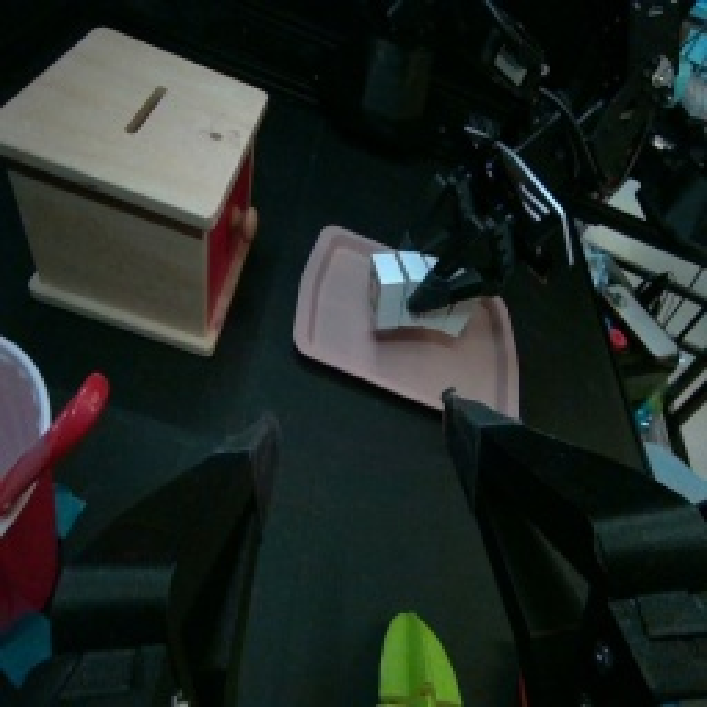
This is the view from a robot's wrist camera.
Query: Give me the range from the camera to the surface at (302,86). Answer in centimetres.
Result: The camera is 66 cm from the surface at (302,86).
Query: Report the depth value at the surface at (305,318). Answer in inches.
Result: The surface at (305,318) sits about 16 in away.
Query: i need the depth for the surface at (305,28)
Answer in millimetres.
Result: 715 mm.
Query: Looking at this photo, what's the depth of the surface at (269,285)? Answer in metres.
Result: It's 0.43 m away.
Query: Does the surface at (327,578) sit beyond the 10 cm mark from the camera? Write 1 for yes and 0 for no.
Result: 1
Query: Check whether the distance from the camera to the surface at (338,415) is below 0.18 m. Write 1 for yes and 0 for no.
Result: 0
